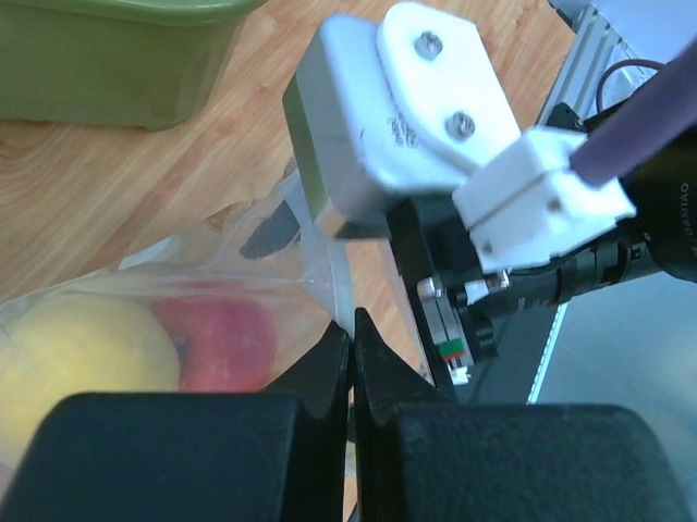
The estimated depth of the spot at pixel column 154, row 79 from the camera is 237 mm.
The distance between the camera and the spot at pixel column 349, row 146 comes out to 77 mm.
From the lens, the spot at pixel column 602, row 446 is about 31 mm away.
The z-distance from the camera to the spot at pixel column 526, row 102 is 522 mm.
Measured in 3D, the distance from the spot at pixel column 375, row 288 to the spot at pixel column 526, row 102 is 326 mm.
